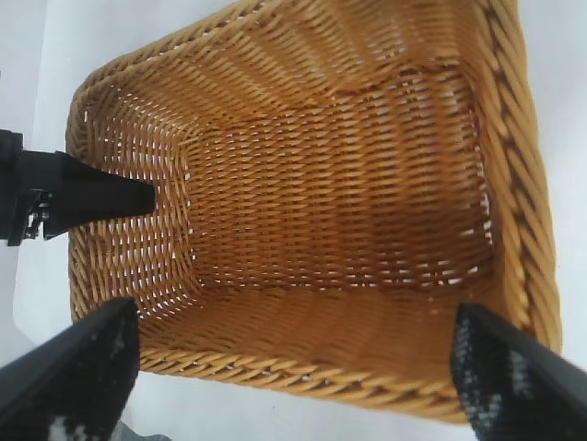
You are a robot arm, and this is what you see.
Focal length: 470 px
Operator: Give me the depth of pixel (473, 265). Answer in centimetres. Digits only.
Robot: 26.2
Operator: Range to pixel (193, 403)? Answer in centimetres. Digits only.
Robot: 45.7
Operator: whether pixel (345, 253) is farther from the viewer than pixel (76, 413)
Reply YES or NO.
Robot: YES.
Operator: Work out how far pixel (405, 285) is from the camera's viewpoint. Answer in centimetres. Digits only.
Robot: 28.6
